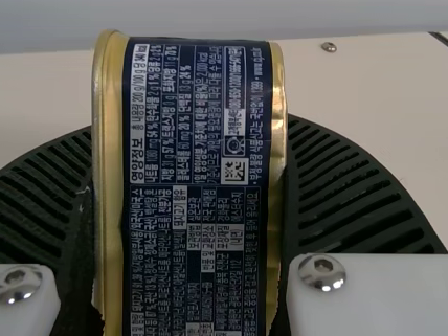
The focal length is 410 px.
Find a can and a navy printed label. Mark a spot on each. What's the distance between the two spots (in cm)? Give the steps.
Can: pixel (120, 56), depth ≈ 9.8 cm
Navy printed label: pixel (197, 95), depth ≈ 9.9 cm
Difference across the image ≈ 2.1 cm
Depth difference = 9.9 - 9.8 = 0.1 cm
Distance = √(difference across the image² + depth difference²) = √(2.1² + 0.1²) = 2.1 cm
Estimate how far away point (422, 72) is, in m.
0.371
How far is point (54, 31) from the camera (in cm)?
31.6
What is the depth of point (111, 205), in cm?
9.9
